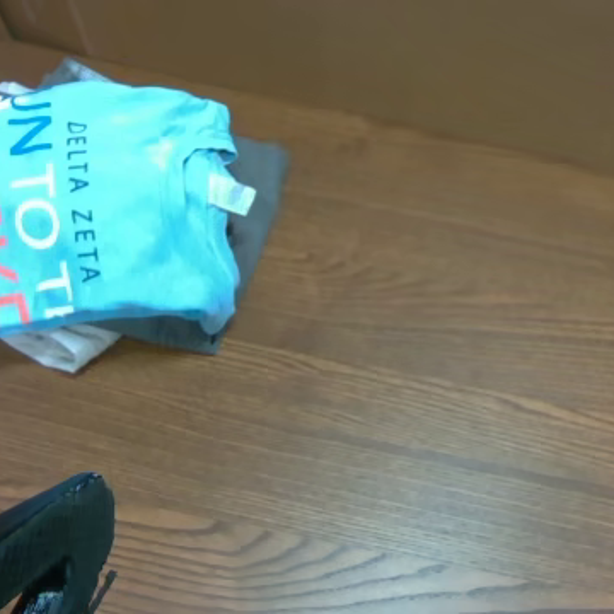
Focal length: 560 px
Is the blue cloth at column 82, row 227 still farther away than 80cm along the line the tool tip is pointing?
No.
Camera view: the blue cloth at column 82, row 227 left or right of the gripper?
left
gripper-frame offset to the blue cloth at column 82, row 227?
Left 23.1cm / down 6.0cm / forward 34.1cm.
